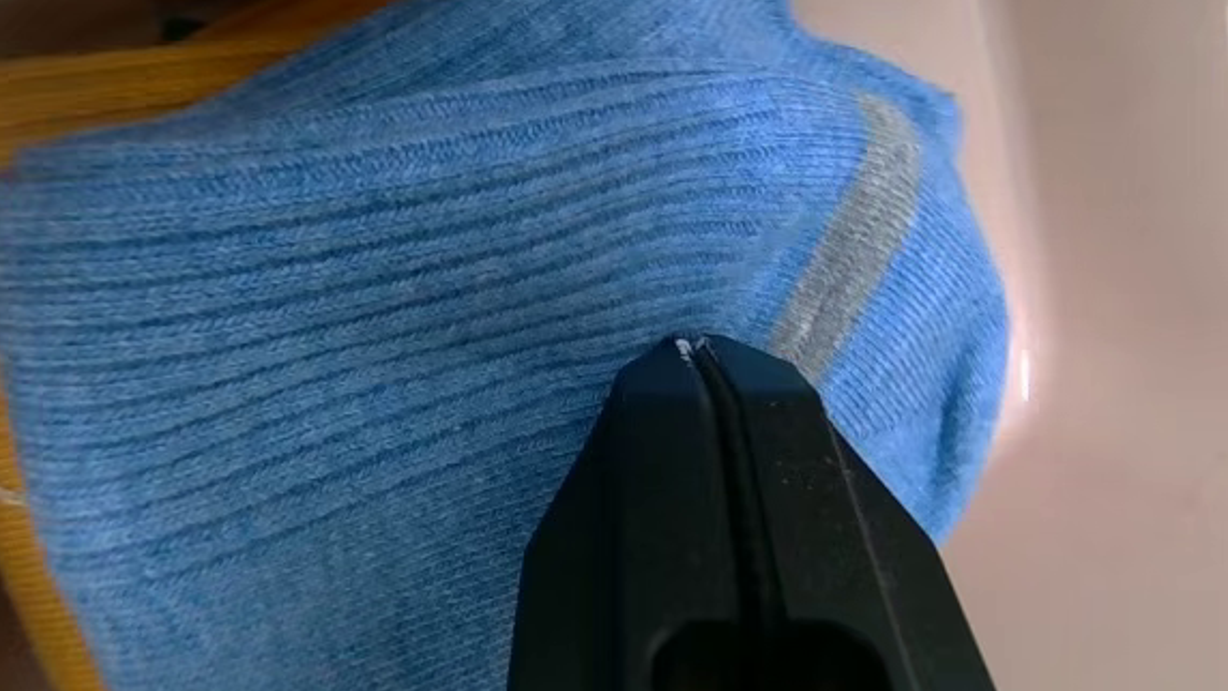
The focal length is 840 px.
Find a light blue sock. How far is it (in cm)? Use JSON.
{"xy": [318, 318], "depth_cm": 8.2}
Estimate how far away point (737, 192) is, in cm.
9.7
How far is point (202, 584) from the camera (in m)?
0.08
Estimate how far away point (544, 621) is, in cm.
6.0
